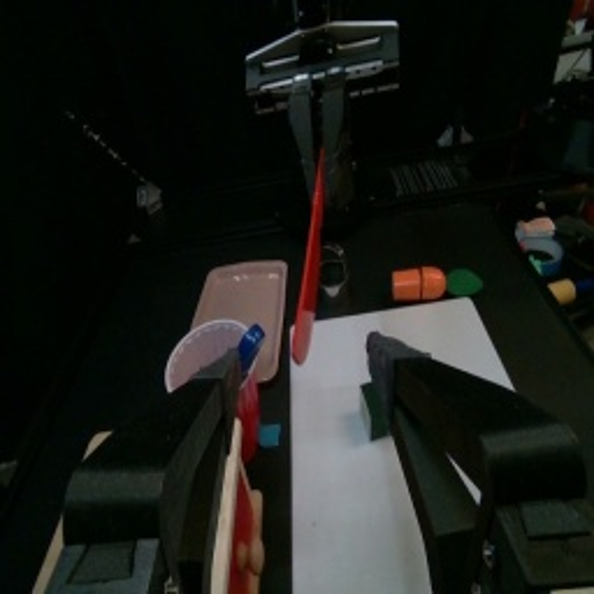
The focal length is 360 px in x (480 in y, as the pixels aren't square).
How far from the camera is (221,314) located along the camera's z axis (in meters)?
0.591

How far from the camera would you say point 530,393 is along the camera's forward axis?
42.8cm

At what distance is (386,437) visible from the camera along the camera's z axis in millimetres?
420

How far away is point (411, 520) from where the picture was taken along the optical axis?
35.5 centimetres

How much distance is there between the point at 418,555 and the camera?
1.093 feet

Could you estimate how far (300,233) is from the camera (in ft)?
2.294
